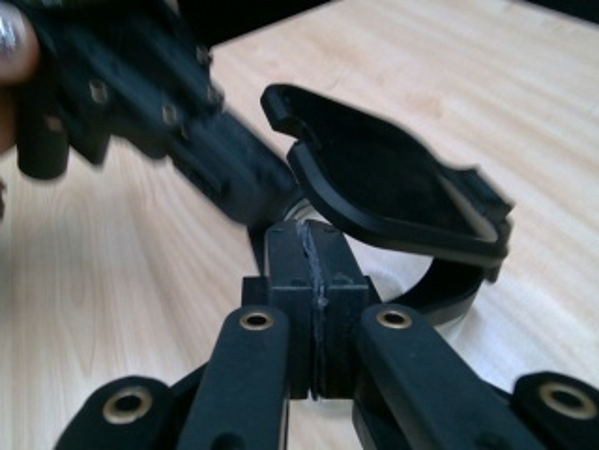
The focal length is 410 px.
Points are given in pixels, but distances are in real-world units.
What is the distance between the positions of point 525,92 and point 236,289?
0.274m

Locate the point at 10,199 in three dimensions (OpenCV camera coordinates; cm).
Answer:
(-24.2, -2.1, 32.0)

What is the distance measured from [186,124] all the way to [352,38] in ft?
1.134

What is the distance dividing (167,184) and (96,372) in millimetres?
147

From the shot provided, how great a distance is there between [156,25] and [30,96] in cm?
5.7

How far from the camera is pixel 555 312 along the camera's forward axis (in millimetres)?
213

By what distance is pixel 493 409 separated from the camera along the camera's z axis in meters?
0.053

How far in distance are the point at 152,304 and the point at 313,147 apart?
0.163 meters

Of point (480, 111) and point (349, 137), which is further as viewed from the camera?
point (480, 111)

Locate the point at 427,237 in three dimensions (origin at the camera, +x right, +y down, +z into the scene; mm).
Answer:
(38, 4, 127)

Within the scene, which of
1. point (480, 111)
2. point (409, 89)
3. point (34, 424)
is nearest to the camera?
point (34, 424)

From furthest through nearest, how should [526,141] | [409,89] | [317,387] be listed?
[409,89]
[526,141]
[317,387]

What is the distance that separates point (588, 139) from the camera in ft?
0.958

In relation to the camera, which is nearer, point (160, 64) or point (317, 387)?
point (317, 387)

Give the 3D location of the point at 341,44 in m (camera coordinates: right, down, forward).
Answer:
(0.042, -0.187, 0.424)

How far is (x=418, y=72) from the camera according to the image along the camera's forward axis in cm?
37.1

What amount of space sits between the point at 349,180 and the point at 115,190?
0.249 m

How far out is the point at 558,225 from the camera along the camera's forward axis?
0.811ft

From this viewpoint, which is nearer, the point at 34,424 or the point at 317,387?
the point at 317,387

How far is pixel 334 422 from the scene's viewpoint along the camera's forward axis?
0.188 meters

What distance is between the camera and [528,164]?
0.925 ft

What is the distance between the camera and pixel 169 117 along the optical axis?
0.433 ft

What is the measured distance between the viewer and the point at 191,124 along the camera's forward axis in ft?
0.451
